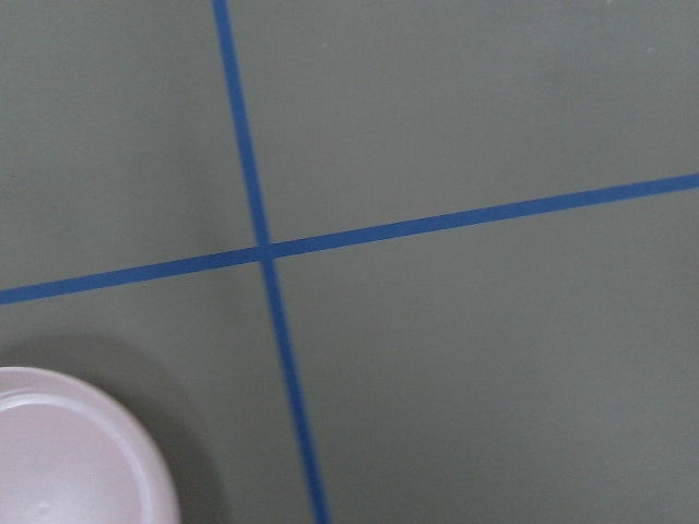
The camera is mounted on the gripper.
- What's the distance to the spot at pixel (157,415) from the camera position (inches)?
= 13.3
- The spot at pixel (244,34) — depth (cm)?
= 34.8
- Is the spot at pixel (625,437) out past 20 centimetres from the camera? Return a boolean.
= True
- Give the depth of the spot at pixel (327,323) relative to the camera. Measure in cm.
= 33.8
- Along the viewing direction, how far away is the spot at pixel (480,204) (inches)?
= 13.4
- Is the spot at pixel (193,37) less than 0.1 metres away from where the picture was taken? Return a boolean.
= False
